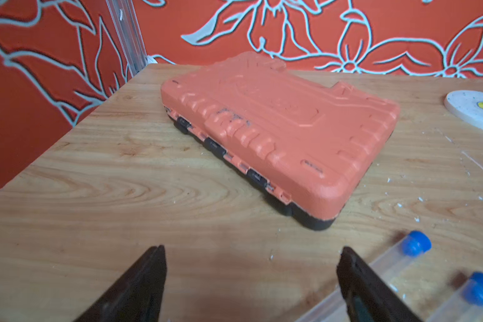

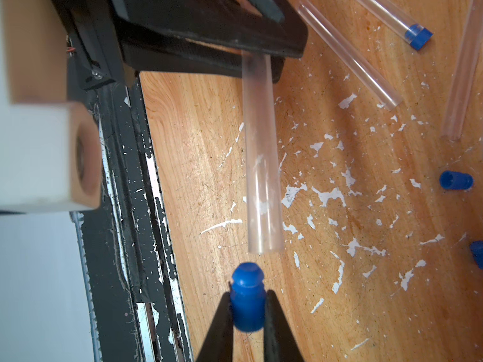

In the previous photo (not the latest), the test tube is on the right.
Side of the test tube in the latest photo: right.
